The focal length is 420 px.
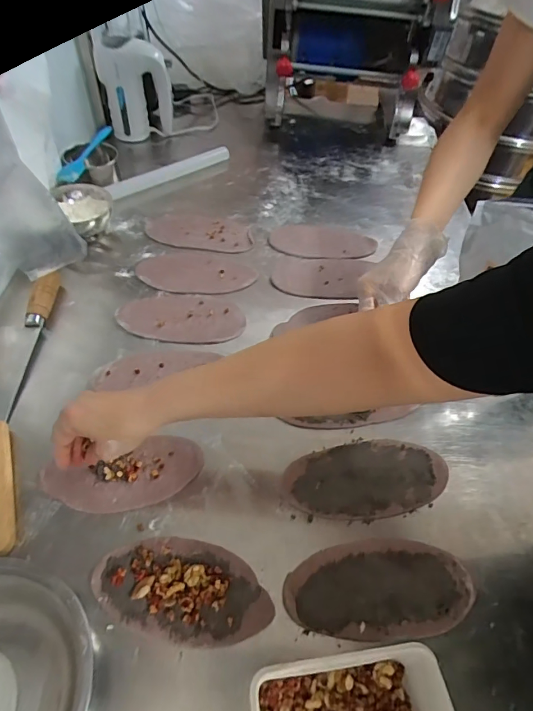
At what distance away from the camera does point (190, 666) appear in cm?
37.5

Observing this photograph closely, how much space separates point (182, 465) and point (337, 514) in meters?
0.181

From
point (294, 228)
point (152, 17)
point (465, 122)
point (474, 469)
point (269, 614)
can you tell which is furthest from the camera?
point (152, 17)

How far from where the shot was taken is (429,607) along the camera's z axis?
41.3 centimetres

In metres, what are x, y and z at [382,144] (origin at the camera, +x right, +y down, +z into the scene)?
(0.280, -0.509, 1.023)

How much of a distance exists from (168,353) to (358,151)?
71.0 centimetres

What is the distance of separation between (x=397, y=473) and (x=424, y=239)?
289mm

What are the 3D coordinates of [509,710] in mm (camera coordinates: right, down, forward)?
(214, 312, 373)

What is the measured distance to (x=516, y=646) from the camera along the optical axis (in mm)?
403

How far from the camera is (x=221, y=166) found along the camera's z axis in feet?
2.918

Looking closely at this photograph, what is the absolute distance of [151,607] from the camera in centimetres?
39.2

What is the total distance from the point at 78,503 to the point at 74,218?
48.4cm

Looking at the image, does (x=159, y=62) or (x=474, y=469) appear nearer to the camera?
(x=474, y=469)

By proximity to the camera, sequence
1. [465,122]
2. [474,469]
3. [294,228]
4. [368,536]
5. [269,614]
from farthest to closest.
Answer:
[294,228] > [465,122] > [474,469] > [368,536] > [269,614]

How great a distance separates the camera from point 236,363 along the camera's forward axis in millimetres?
360

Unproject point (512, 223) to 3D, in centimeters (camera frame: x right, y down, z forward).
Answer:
(25.5, -13.7, 44.1)

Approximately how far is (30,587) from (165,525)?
128 millimetres

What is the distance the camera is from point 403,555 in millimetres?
443

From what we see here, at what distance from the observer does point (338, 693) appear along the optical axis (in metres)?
0.353

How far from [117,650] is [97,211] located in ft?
2.085

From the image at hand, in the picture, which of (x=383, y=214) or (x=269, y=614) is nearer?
(x=269, y=614)

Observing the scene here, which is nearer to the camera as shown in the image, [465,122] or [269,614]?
[269,614]

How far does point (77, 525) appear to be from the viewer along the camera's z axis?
43.7 cm
